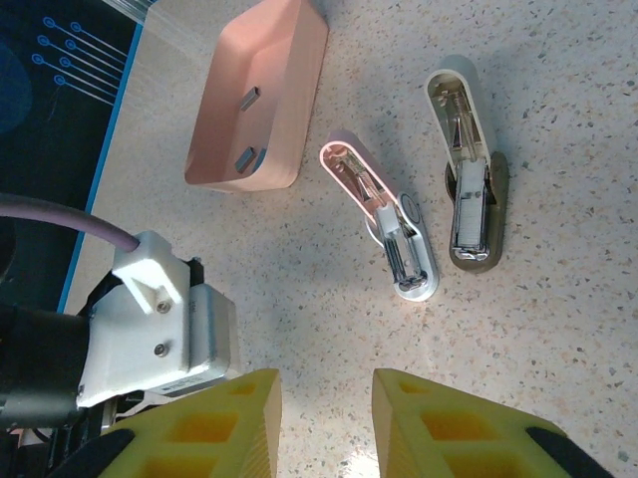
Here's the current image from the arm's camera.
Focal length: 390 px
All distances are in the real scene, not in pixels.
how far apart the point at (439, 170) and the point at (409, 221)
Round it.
roughly 4 cm
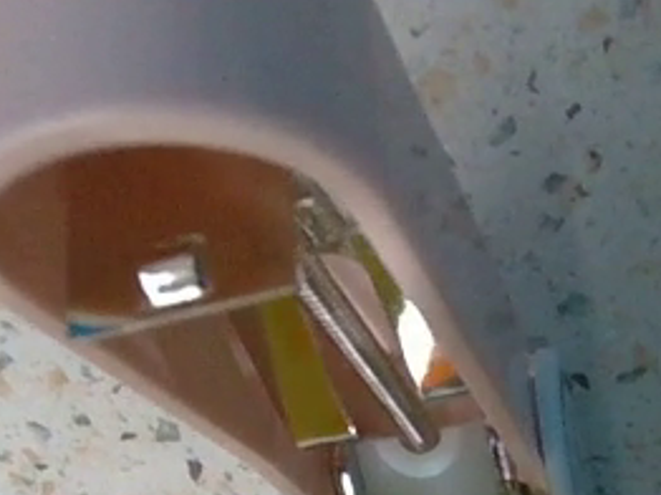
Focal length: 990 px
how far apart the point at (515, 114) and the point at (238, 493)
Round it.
roughly 5 cm
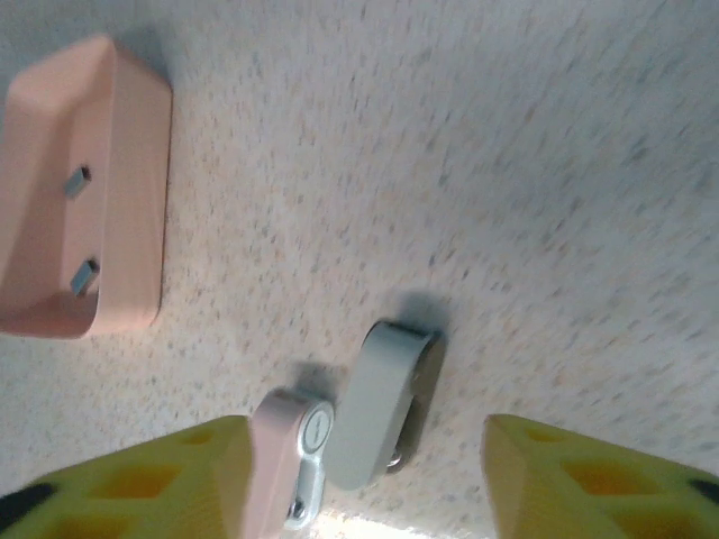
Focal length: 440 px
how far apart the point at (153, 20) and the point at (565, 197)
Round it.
roughly 30 cm
